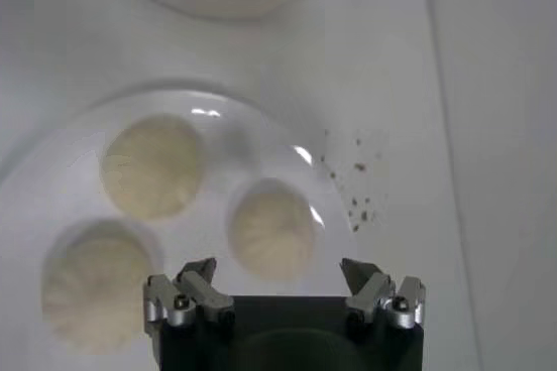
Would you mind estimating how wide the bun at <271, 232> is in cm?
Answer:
8.4 centimetres
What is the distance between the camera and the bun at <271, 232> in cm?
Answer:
31.6 centimetres
